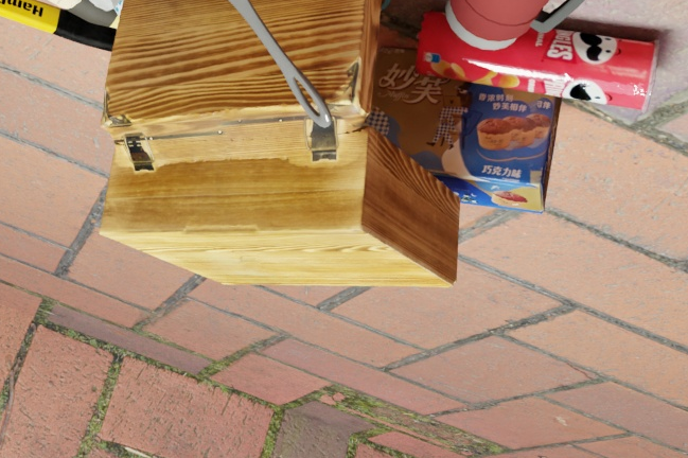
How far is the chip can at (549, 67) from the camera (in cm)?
98.5
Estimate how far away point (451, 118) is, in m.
1.02
